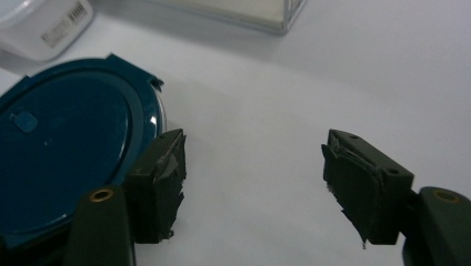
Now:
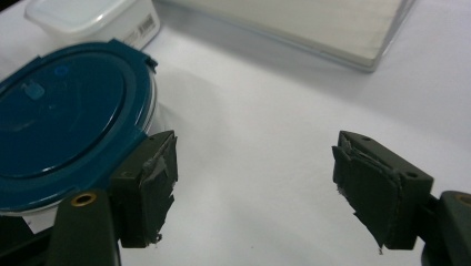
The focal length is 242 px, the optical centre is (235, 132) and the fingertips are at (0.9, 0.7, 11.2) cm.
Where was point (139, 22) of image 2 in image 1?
[68, 9]
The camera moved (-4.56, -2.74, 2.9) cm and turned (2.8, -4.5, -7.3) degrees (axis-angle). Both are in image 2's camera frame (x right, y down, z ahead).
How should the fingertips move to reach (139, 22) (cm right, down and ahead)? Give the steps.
Match in image 1: (68, 9)
Lens distortion: small
Corrected for the turn = (68, 9) rotated by (-2.8, 4.5, 7.3) degrees = (113, 11)
Disparity in x = 113 − 139 = -26 px
Pixels from centre = 113 − 235 = -122 px
Depth = (focal length × move right − pixels from centre × move ahead) / disparity = (242 × (-4.56) − (-122) × 2.9) / (-26) = (-1103.52 − (-353.8)) / (-26) = -749.72 / (-26) = 28.8 cm
Right of the camera ≈ -11.4 cm
Down from the camera ≈ -13.2 cm
Offset = (right, down, depth) − fingertips = (-11.4, -13.2, 28.8) − (0.9, 0.7, 11.2) = (-12.3, -13.9, 17.6) cm
Between the fingers? no
